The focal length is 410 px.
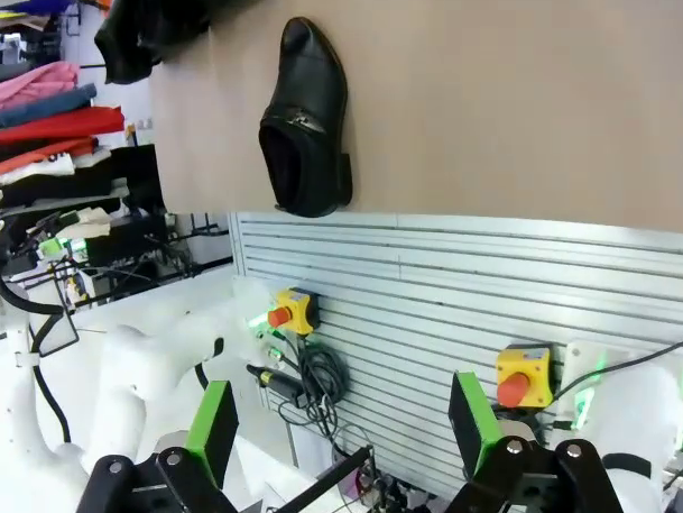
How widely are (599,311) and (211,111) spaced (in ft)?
2.397

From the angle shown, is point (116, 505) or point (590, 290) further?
point (590, 290)

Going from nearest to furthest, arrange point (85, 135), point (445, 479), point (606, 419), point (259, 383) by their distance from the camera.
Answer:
point (606, 419), point (445, 479), point (259, 383), point (85, 135)

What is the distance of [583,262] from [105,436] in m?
0.859

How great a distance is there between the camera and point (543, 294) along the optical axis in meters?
0.521

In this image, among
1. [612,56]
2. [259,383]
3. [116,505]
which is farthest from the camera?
[259,383]

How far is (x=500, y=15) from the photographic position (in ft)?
1.118

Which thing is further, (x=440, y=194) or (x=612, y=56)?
(x=440, y=194)

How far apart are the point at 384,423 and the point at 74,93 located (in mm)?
1935

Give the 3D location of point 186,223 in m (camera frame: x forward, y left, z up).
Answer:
(2.803, 1.114, 0.240)

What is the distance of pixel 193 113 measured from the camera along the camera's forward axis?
0.766 metres

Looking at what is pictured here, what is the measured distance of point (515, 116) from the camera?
367 mm

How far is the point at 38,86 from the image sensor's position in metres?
1.537

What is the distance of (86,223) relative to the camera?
1.615m

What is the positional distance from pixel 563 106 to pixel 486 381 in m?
0.449

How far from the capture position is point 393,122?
1.535ft

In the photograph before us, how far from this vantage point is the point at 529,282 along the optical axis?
53.1cm

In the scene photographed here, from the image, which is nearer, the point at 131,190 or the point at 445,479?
the point at 445,479

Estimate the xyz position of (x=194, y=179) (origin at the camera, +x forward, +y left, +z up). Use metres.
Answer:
(0.819, 0.310, 0.165)

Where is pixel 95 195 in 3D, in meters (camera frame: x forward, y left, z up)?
(1.648, 1.137, 0.290)

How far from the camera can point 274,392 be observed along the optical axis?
42.61 inches

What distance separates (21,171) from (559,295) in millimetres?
1960

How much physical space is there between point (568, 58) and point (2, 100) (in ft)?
7.324
